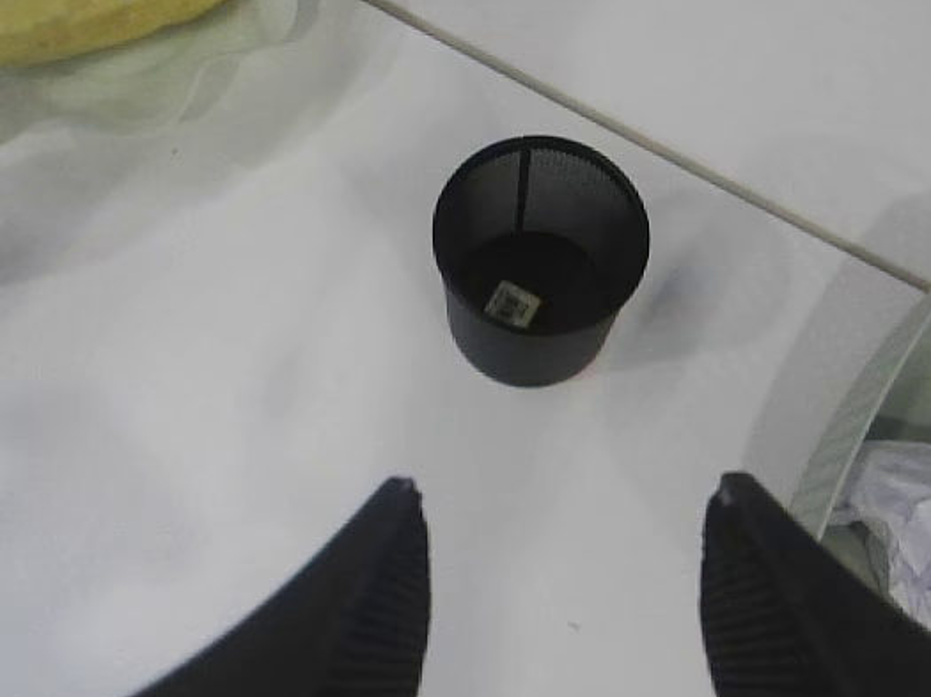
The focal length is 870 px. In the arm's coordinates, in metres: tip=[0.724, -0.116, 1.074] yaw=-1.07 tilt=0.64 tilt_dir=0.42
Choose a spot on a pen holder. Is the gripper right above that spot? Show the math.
Pen holder: pixel (539, 258)
Going straight down, the gripper lands at: (512, 504)
Gap right in the picture ≈ 0.014 m
Gap up in the picture ≈ 0.119 m
Picture right, in the arm's axes = (cos(yaw), sin(yaw)) = (cos(-1.07), sin(-1.07)) = (0.480, -0.877)
Picture up, in the arm's axes = (-sin(yaw), cos(yaw)) = (0.877, 0.480)
Move = gap right · picture right + gap up · picture up = 0.014 · (0.480, -0.877) + 0.119 · (0.877, 0.480) = (0.111, 0.045) m
New position = tip + move = (0.724, -0.116) + (0.111, 0.045) = (0.835, -0.071) m
Length of the move = √(0.111² + 0.045²) = 0.120 m
Lined up (within 0.02 m)? 0.120 ≥ 0.02, so no
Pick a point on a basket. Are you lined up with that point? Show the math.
Basket: pixel (853, 403)
Going straight down, the gripper lands at: (512, 504)
Gap right in the picture ≈ 0.142 m
Gap up in the picture ≈ 0.040 m
Picture right, in the arm's axes = (cos(yaw), sin(yaw)) = (cos(-1.07), sin(-1.07)) = (0.480, -0.877)
Picture up, in the arm's axes = (-sin(yaw), cos(yaw)) = (0.877, 0.480)
Move = gap right · picture right + gap up · picture up = 0.142 · (0.480, -0.877) + 0.040 · (0.877, 0.480) = (0.103, -0.105) m
New position = tip + move = (0.724, -0.116) + (0.103, -0.105) = (0.827, -0.221) m
Length of the move = √(0.103² + (-0.105)²) = 0.147 m
Lined up (within 0.02 m)? 0.147 ≥ 0.02, so no
